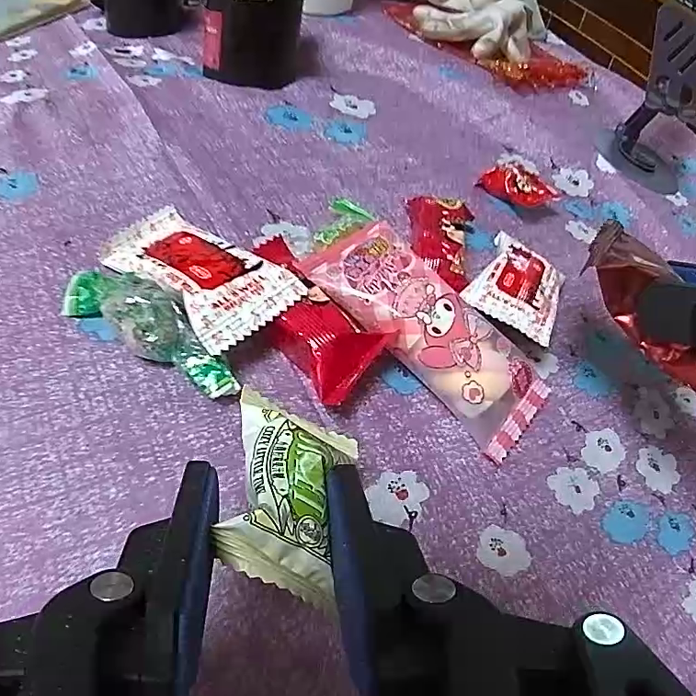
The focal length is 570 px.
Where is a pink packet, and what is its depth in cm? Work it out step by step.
Location: (370, 271)
Endpoints: (338, 240), (526, 427)
Apparent size = √((526 − 338)² + (427 − 240)²) = 265 px
Actual size ≈ 9.5 cm
Depth = focal length × actual size / apparent size = 570 × 9.5 / 265 = 20.4 cm
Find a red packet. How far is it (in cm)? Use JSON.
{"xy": [313, 329], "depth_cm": 17.8}
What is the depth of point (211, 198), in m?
0.241
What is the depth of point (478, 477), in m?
0.171
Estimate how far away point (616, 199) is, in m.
0.291
